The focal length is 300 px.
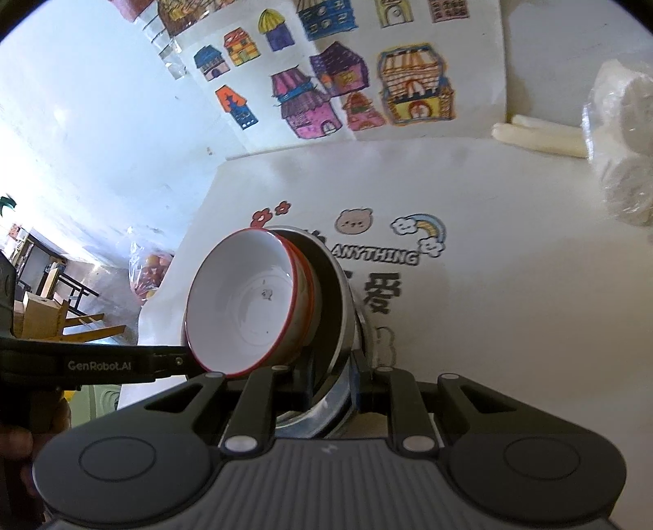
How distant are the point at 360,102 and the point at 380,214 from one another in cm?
14.6

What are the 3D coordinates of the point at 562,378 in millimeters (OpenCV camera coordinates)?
(169, 70, 164)

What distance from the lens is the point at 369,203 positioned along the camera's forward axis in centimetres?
30.9

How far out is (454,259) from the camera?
0.243m

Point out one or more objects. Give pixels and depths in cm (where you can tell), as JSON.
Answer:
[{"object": "metal dish", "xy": [322, 407]}, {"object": "dark plate", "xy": [330, 301], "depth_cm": 14.3}]

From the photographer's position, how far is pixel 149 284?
3.485 feet

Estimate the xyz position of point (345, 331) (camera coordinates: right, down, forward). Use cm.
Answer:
(0.7, 2.3, 13.6)

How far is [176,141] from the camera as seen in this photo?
1.521 ft

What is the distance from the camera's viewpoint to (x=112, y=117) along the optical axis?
41.7 cm

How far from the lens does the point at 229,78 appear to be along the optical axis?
1.035 ft

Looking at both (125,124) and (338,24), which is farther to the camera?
(125,124)

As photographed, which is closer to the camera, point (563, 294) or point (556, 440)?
point (556, 440)

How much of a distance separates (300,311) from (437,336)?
0.437 ft

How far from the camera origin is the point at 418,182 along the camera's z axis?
0.295 m

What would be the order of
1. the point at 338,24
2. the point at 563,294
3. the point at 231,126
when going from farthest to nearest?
the point at 231,126
the point at 338,24
the point at 563,294

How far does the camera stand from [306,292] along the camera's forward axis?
13.9cm

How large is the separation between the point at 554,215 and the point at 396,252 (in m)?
0.158

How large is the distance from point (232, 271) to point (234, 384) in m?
0.103
